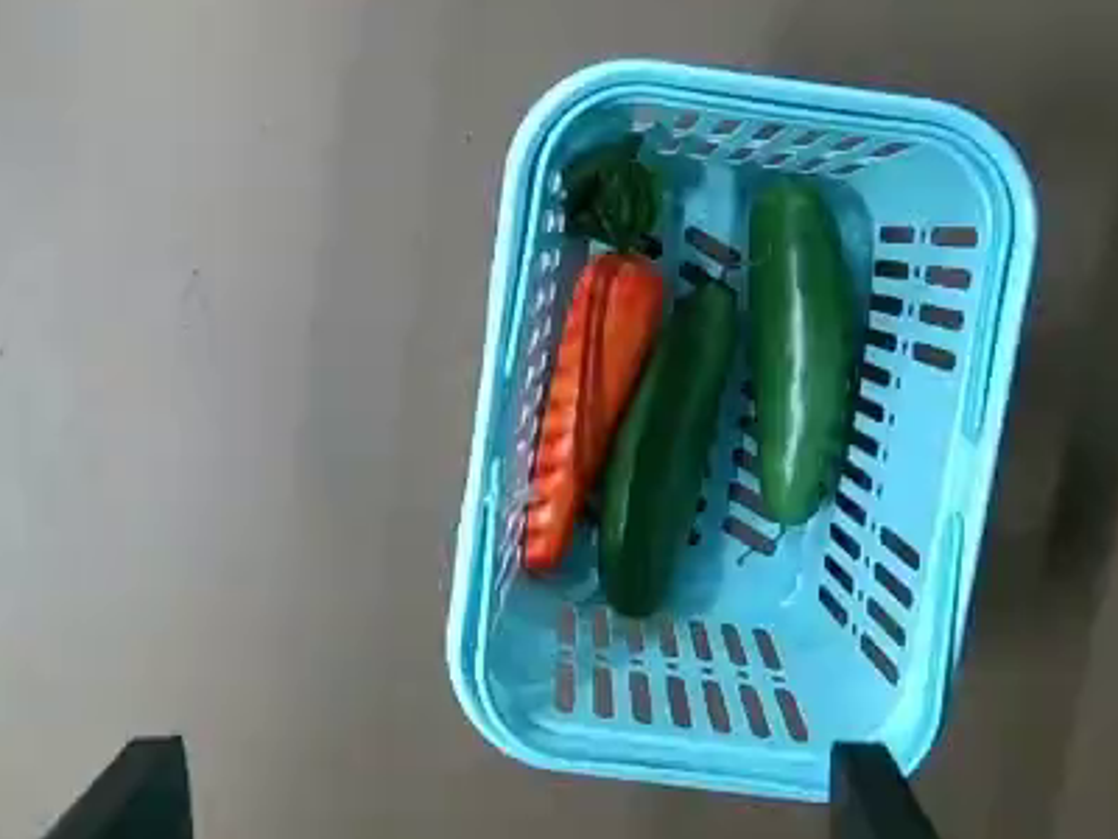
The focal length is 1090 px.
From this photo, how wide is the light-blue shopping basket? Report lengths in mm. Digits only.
200
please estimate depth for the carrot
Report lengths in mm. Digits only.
512
